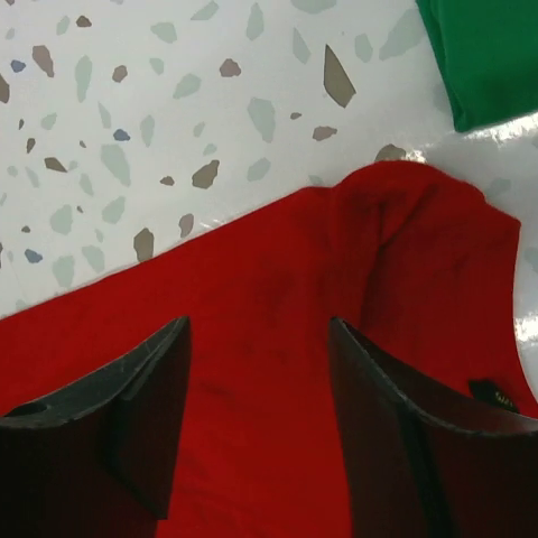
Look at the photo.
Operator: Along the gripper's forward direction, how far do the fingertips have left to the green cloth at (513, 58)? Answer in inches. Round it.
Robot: It's 3 in.
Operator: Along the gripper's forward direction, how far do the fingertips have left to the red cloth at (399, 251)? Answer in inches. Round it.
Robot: It's 2 in.
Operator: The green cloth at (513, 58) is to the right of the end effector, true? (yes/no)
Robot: Yes.
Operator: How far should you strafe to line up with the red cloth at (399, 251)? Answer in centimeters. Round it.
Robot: My estimate is 6 cm right.
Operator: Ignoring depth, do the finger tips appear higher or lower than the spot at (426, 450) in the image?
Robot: In the image, the finger tips appear higher than the spot at (426, 450).
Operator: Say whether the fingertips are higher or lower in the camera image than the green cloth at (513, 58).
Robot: The fingertips are lower in the camera image.
